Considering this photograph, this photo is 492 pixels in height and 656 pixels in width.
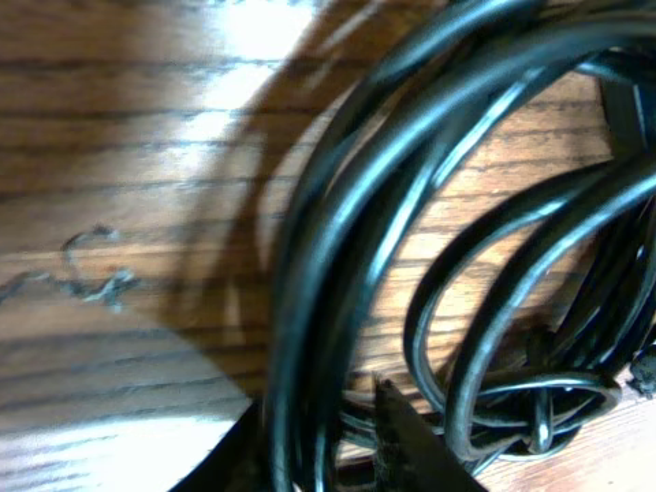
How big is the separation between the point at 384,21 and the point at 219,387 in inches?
2.83

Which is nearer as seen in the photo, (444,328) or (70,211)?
(70,211)

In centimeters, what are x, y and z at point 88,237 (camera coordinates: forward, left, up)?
(6.4, 3.4, 0.1)

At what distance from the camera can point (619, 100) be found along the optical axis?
9.1 cm

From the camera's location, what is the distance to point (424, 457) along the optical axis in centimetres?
6.2

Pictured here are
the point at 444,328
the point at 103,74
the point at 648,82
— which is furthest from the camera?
the point at 444,328

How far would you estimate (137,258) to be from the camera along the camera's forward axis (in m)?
0.068

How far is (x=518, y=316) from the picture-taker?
0.118 meters

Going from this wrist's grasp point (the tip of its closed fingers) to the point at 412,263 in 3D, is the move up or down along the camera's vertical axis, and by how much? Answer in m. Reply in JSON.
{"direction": "up", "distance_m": 0.030}

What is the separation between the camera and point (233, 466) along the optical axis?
0.060 m

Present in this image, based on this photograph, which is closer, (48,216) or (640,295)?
(48,216)

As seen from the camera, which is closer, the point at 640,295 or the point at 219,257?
the point at 219,257

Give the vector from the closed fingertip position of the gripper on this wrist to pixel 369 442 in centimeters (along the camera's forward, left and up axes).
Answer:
(0.9, -0.9, -1.2)

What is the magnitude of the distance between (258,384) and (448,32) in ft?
0.240

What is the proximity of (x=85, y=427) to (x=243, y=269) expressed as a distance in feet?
0.132

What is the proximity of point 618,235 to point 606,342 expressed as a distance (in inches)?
1.15

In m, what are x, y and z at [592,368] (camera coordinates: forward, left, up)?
(0.118, -0.072, -0.033)

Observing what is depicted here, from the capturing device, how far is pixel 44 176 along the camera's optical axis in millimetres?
58

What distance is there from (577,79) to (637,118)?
17 mm

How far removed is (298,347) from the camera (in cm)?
7.6

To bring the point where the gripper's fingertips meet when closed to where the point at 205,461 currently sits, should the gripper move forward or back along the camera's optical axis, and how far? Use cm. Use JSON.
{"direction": "back", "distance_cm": 3.4}

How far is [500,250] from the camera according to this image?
0.102 meters

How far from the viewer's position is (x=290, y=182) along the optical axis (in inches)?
2.87

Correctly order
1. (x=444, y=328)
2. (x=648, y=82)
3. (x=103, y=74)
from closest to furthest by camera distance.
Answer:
(x=103, y=74), (x=648, y=82), (x=444, y=328)

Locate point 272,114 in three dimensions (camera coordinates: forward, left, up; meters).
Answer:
(0.066, 0.008, 0.020)

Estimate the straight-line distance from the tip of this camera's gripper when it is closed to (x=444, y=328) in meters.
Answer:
0.034
